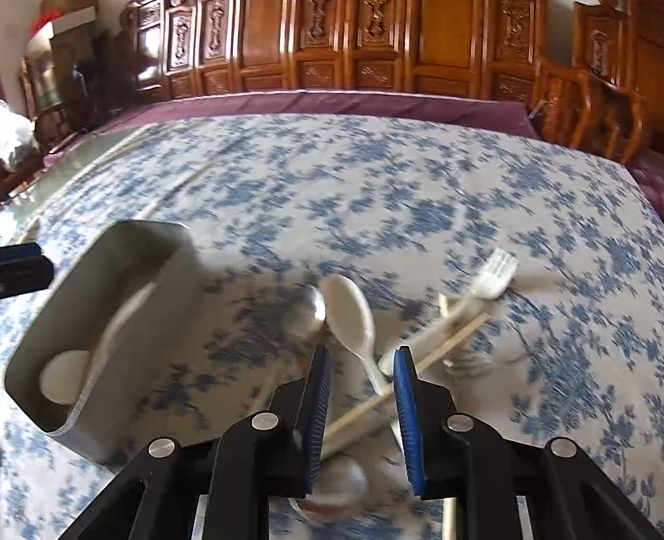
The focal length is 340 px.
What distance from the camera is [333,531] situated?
153 millimetres

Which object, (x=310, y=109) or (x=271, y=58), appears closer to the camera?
(x=310, y=109)

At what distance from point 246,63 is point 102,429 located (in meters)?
1.432

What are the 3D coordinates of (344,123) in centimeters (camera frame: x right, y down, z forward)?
(1.9, -25.6, 56.0)

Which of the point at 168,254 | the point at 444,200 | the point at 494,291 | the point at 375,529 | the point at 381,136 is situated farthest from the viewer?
the point at 381,136

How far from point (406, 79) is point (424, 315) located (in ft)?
3.550

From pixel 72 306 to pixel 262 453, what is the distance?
303 millimetres

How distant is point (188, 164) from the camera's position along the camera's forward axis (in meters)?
0.505

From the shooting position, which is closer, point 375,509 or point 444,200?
point 375,509

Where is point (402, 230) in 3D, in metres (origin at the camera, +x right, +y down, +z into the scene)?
(0.070, -0.039, 0.335)

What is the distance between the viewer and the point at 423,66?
3.298 ft

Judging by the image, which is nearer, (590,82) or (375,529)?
(375,529)

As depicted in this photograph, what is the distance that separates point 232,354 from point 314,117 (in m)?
0.494

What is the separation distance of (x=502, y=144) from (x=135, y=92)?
184.7 cm

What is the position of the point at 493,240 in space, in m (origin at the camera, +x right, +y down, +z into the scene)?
(0.160, -0.030, 0.314)

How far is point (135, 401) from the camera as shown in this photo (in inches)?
8.37

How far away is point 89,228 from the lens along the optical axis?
0.409 m

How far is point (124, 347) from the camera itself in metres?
0.203

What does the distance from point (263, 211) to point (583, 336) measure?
348 mm

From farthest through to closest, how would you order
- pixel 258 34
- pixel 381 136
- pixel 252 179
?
pixel 258 34 → pixel 381 136 → pixel 252 179

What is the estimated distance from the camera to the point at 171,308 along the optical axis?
9.99 inches

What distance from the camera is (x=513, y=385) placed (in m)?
0.206

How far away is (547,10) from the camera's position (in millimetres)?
726
